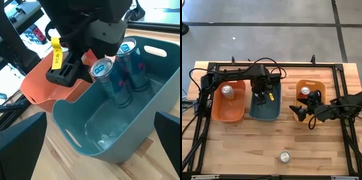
In gripper-forward terms, how far away is the soda can at 103,75 from the tips, in mm?
Answer:
232 mm.
For the next grasp on the soda can at 103,75, shift left or shift right?
Answer:
Right.
